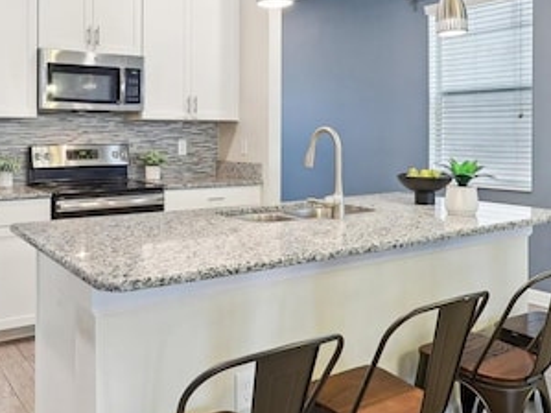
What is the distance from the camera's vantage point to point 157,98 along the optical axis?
4184 mm

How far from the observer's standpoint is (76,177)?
13.4 feet

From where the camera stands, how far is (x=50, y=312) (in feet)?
6.63

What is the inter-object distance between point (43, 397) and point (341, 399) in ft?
3.65

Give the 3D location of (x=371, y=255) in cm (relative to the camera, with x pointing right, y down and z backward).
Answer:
(35, 17, -220)

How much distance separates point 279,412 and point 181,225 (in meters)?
0.98

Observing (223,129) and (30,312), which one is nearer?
(30,312)

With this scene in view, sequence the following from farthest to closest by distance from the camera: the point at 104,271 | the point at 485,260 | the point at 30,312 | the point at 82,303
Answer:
the point at 30,312
the point at 485,260
the point at 82,303
the point at 104,271

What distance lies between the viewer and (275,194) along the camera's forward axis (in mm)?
4380

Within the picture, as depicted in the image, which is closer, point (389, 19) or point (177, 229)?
point (177, 229)

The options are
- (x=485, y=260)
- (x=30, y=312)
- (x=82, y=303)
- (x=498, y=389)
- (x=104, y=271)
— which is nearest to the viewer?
(x=104, y=271)

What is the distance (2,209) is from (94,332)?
2056 mm

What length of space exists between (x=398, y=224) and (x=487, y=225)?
33 cm

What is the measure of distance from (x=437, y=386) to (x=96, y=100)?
296 centimetres

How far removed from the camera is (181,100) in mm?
4307

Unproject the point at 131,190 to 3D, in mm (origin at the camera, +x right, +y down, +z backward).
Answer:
(-944, -108, -3718)

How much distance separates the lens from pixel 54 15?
11.8 ft

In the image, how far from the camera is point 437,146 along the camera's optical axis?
5.07 metres

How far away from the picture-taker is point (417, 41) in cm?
506

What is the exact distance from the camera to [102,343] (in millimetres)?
1618

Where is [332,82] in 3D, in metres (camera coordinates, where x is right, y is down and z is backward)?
(0.59, -1.31, -6.01)

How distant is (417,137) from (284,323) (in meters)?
3.56

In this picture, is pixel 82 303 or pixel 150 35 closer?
pixel 82 303
